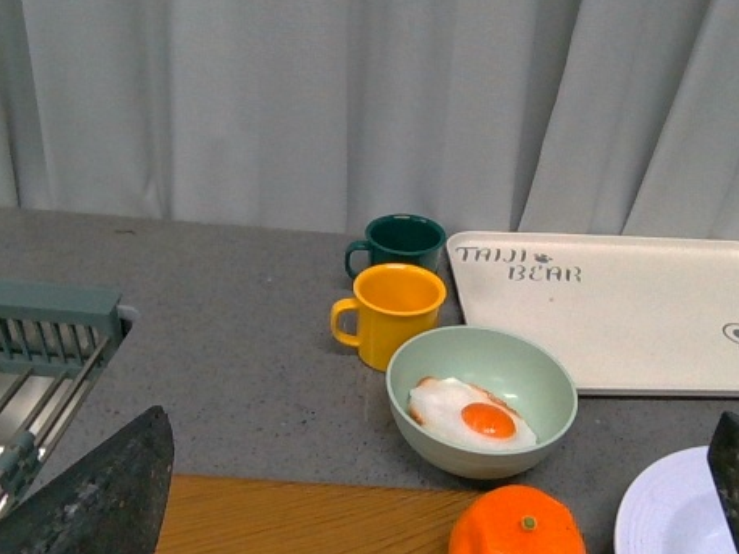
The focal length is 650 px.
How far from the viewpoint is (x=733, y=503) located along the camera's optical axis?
0.300ft

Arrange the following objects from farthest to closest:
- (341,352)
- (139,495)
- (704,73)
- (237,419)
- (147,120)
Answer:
(147,120)
(704,73)
(341,352)
(237,419)
(139,495)

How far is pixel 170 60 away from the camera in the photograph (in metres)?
0.68

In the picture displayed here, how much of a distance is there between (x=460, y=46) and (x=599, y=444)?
398mm

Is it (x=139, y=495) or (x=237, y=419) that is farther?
(x=237, y=419)

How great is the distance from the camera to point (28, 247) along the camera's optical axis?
71.1cm

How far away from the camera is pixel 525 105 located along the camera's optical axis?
2.208ft

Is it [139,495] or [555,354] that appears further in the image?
[555,354]

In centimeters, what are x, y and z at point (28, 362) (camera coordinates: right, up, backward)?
(-33.9, -8.5, -63.6)

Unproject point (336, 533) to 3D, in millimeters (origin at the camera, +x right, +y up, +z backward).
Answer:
(-21, -159, -392)

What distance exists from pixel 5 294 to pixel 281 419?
325 mm

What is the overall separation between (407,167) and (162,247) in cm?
28.7

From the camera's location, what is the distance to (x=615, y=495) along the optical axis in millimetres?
446

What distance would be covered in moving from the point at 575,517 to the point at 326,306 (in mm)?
304

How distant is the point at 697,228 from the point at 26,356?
74.2 cm

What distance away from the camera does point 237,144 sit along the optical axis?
720 mm

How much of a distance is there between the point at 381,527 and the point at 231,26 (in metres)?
0.51

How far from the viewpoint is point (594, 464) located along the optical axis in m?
0.47

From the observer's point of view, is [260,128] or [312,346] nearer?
[312,346]

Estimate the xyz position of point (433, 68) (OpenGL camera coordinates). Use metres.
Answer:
(0.065, 0.210, -0.664)

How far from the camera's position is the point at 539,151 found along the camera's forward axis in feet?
2.32

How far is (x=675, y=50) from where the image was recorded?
0.65m

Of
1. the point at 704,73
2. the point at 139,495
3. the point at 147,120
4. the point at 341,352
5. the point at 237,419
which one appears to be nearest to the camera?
the point at 139,495
